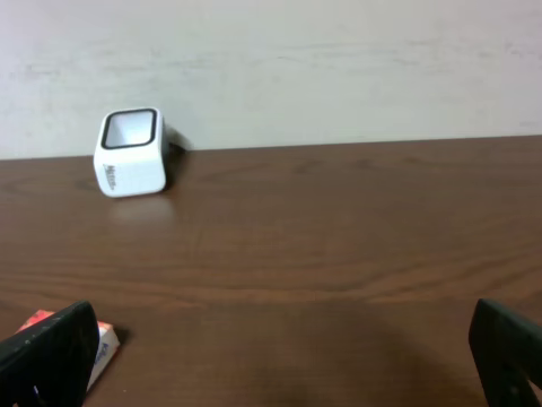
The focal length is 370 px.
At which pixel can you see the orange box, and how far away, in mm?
(106, 343), 93 mm

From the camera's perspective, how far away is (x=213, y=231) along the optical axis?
1.356 ft

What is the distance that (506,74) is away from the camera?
1.745 feet

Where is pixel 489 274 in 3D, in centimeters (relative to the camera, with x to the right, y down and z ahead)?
(19.7, 6.4, 32.2)

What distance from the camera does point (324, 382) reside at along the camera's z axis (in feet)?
0.821

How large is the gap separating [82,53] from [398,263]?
525 millimetres

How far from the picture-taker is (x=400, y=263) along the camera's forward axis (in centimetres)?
34.3

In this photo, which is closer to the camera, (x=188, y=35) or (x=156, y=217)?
(x=156, y=217)

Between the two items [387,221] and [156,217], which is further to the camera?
[156,217]

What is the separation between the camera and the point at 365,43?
519 millimetres

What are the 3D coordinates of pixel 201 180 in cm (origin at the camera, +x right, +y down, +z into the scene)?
(-9.8, -3.3, 52.1)

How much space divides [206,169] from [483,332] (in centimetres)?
49.3

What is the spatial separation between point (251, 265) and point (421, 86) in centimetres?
39.1

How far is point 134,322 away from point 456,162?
0.457m

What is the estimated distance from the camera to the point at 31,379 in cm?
6.8

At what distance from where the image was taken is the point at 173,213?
0.453 metres

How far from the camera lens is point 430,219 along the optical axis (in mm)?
399

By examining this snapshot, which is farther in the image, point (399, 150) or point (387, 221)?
point (399, 150)

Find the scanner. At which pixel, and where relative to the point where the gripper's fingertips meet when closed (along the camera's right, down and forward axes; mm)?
(132, 153), offset (-179, -99, 377)
